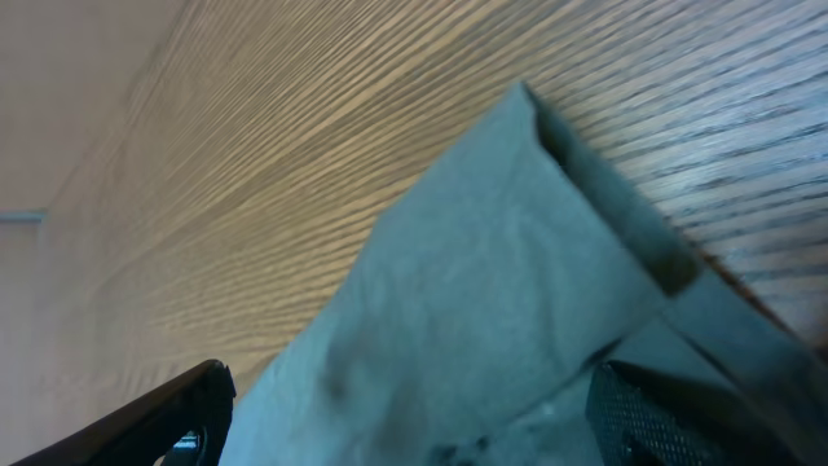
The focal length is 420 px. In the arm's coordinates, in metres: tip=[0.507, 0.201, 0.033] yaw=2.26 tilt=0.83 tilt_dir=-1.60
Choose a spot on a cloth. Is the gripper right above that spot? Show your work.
Cloth: pixel (524, 277)
Where the gripper would land: (480, 361)
Offset right in the picture ≈ 0.015 m
Offset up in the picture ≈ 0.024 m
Picture right, in the arm's axes = (cos(yaw), sin(yaw)) = (cos(2.26), sin(2.26)) = (-0.636, 0.772)
Picture up, in the arm's axes = (-sin(yaw), cos(yaw)) = (-0.772, -0.636)
Move = offset right × picture right + offset up × picture up = 0.015 × (-0.636, 0.772) + 0.024 × (-0.772, -0.636) = (-0.028, -0.004) m
Target = tip + move = (0.507, 0.201) + (-0.028, -0.004) = (0.479, 0.197) m
Distance to move = √((-0.028)² + (-0.004)²) = 0.028 m
Lined up (within 0.02 m)? 0.028 ≥ 0.02, so no
